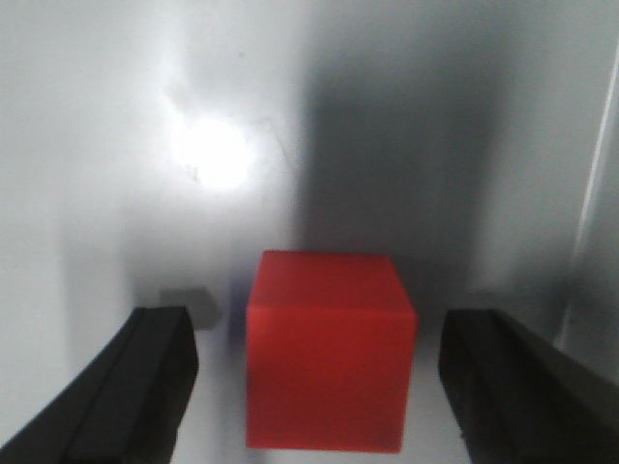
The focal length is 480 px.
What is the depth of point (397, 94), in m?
0.12
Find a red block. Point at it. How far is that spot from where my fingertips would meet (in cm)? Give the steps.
Where the fingertips would meet: pixel (310, 334), depth ≈ 12.0 cm
Red block: pixel (332, 318), depth ≈ 10.2 cm
Forward = object depth - fingertip depth = 10.2 - 12.0 = -1.8 cm
Right of the fingertips ≈ 0.5 cm
Down from the fingertips ≈ -0.8 cm
Distance = √(forward² + right² + down²) = √((-1.8)² + 0.5² + (-0.8)²) = 2.0 cm
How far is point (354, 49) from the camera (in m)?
0.12
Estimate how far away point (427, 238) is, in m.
0.13
